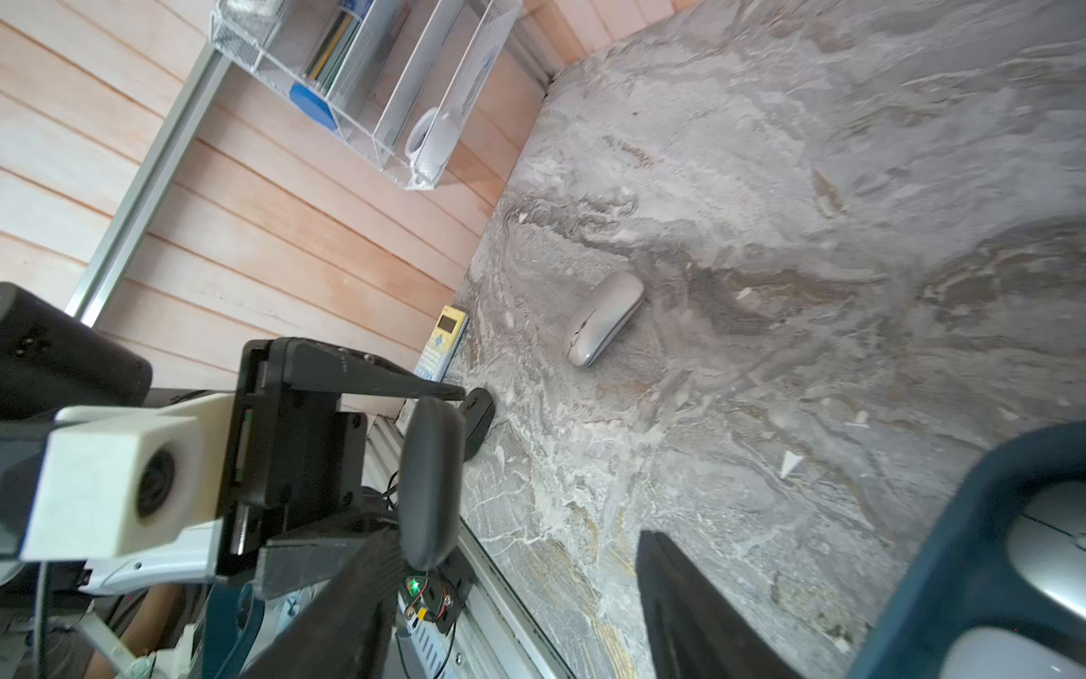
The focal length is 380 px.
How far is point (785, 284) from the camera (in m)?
0.303
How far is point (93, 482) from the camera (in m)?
0.098
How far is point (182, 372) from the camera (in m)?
0.572
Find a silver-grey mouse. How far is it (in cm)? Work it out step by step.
Position in the image: (608, 307)
Edges: (567, 358), (634, 275)
Span in pixels = sqrt((634 - 567)^2 + (358 - 275)^2) = 107 px
Actual span: about 10.9 cm
Distance = focal length * actual span / span in pixels = 380 * 10.9 / 107 = 38.7 cm
